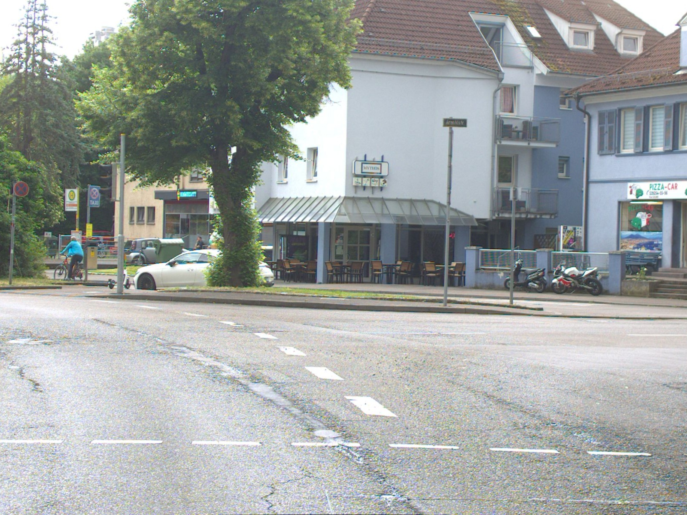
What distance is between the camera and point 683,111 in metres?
50.7

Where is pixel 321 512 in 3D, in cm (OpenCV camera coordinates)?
(-12, 139, 809)

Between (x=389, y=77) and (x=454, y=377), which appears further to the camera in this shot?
(x=389, y=77)

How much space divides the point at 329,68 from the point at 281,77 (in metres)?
5.24

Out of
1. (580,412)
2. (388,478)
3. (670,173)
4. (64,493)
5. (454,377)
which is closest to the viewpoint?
(64,493)

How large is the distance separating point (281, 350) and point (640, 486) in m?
10.2

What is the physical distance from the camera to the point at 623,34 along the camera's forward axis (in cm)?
6359

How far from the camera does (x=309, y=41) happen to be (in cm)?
3633

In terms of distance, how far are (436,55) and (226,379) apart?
142 ft

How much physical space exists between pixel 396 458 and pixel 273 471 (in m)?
1.05

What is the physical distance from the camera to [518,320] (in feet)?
98.1

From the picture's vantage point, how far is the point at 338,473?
9.32 metres

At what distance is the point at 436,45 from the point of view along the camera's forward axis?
58090mm

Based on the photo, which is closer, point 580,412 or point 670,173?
point 580,412

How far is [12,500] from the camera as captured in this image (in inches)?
323

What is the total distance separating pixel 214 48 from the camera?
36.2 meters

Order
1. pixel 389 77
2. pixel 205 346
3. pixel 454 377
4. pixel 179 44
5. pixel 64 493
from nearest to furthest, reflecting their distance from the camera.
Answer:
pixel 64 493
pixel 454 377
pixel 205 346
pixel 179 44
pixel 389 77

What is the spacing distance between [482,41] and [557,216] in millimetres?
7682

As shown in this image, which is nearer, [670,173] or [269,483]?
[269,483]

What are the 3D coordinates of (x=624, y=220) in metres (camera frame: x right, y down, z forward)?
(10.22, -1.32, 53.66)

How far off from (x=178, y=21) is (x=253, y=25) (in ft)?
7.14

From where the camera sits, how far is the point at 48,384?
47.9 feet

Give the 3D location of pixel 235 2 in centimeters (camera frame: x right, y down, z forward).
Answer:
(-244, -570, 3307)
